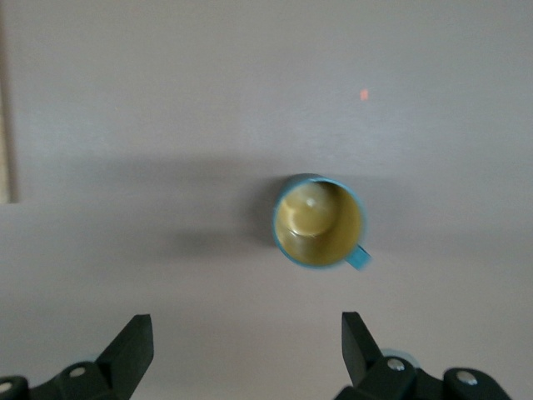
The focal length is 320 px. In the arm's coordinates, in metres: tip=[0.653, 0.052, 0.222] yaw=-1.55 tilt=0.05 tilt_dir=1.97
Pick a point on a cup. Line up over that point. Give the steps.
Cup: pixel (319, 221)
Where the gripper would land: (267, 225)
Gap right in the image ≈ 0.062 m
Gap up in the image ≈ 0.005 m
Image right, in the arm's axes = (cos(yaw), sin(yaw)) = (cos(-1.55), sin(-1.55)) = (0.021, -1.000)
Image up, in the arm's axes = (-sin(yaw), cos(yaw)) = (1.000, 0.021)
Move = gap right × image right + gap up × image up = 0.062 × (0.021, -1.000) + 0.005 × (1.000, 0.021) = (0.006, -0.062) m
New position = tip + move = (0.653, 0.052) + (0.006, -0.062) = (0.659, -0.010) m
Distance to move = √(0.006² + (-0.062)²) = 0.062 m
Lined up to begin with (within 0.02 m)? 0.062 ≥ 0.02, so no
